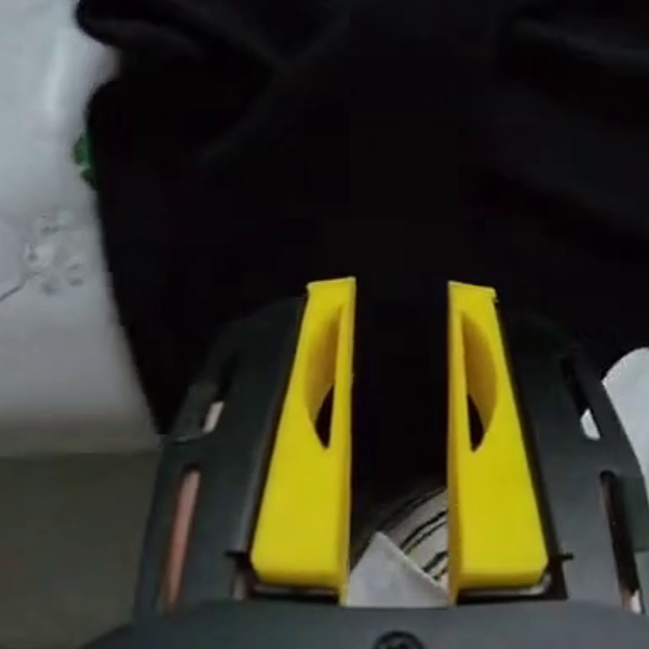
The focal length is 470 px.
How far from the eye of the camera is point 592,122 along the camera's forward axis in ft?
0.745

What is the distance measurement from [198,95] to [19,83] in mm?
90

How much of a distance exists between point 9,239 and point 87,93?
0.235ft

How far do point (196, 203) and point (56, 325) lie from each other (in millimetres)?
75

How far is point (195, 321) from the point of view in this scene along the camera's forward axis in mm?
189

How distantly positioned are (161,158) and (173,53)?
4.2 centimetres

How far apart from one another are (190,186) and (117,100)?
0.049m

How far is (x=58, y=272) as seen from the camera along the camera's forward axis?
0.179 m

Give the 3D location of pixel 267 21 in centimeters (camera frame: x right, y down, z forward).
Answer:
(-3.0, -13.3, 18.7)

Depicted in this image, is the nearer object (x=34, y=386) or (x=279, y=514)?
(x=279, y=514)

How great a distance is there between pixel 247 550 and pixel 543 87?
0.262 m

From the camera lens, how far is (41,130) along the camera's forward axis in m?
0.182

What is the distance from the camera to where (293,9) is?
0.191 metres

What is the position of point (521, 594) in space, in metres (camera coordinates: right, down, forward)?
(0.028, 0.041, 0.061)

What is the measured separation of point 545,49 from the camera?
22.0 centimetres

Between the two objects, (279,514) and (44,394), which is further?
(44,394)

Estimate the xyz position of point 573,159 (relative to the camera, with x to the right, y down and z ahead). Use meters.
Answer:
(0.130, -0.087, 0.219)

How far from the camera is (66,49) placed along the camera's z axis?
188mm

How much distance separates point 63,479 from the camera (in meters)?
0.183

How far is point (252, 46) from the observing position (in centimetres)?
18.1
